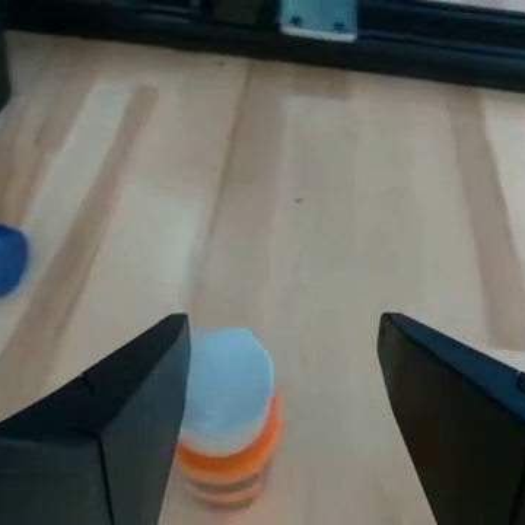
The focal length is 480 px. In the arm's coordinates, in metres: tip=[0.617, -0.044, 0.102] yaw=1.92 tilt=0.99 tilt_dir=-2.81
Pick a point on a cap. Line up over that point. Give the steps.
Cap: at (226, 382)
Spot straight below the gripper: (271, 456)
Error right in the image ≈ -0.016 m
Error up in the image ≈ -0.009 m (measured in the arm's xy plane; from this camera angle, the point appears above the landing spot)
Image right, in the arm's axes = (cos(yaw), sin(yaw)) = (cos(1.92), sin(1.92)) = (-0.342, 0.940)
Image up, in the arm's axes = (-sin(yaw), cos(yaw)) = (-0.940, -0.342)
Move = error right × image right + error up × image up = -0.016 × (-0.342, 0.940) + (-0.009) × (-0.940, -0.342) = (0.014, -0.012) m
Target = tip + move = (0.617, -0.044) + (0.014, -0.012) = (0.631, -0.056) m
Length of the move = √(0.014² + (-0.012)²) = 0.018 m
Lined up already (within 0.02 m)? 0.018 < 0.02, so yes
